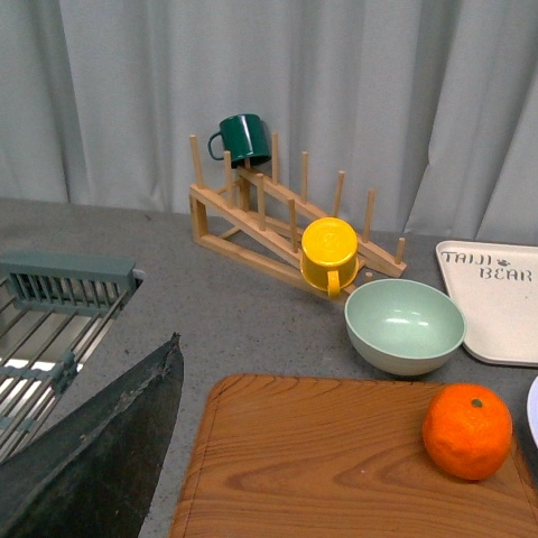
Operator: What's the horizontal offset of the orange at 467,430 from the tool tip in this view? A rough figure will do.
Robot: Looks like 4in right.
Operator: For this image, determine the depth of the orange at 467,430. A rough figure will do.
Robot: 14in.
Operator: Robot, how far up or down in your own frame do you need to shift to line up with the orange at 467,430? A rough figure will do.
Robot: A correction of 9in down.
